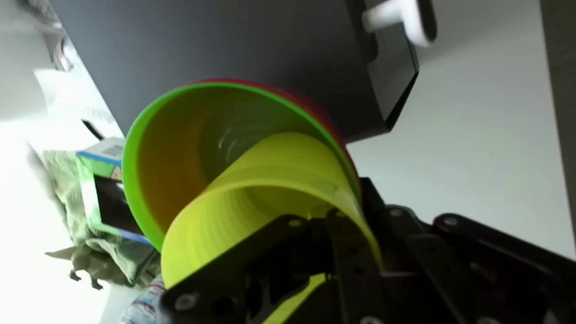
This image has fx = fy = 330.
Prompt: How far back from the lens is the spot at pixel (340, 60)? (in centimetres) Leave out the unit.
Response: 19.8

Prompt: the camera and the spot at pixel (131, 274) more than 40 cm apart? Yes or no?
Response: Yes

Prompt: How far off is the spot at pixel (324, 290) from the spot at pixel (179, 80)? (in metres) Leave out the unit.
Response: 0.198

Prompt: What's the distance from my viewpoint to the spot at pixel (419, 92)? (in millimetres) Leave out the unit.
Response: 382

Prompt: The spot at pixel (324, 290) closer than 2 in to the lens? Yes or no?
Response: No

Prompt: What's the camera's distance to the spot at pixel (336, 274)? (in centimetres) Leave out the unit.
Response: 8.7

